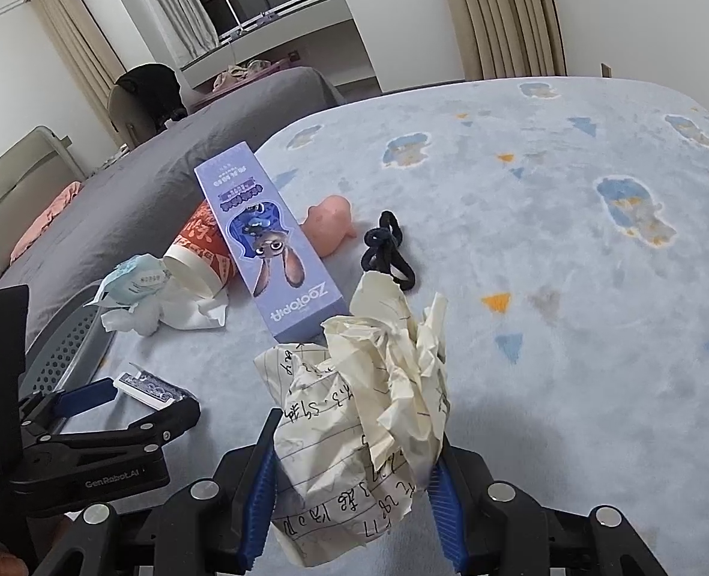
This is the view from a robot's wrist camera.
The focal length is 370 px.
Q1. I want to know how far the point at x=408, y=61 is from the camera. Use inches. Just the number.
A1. 71.1

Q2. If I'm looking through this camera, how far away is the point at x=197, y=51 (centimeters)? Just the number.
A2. 234.6

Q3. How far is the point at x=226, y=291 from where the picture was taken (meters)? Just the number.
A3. 0.281

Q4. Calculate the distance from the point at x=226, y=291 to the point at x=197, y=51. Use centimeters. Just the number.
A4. 306.8

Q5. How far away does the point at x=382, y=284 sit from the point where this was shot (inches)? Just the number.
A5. 4.7

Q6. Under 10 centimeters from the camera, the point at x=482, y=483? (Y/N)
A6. Y

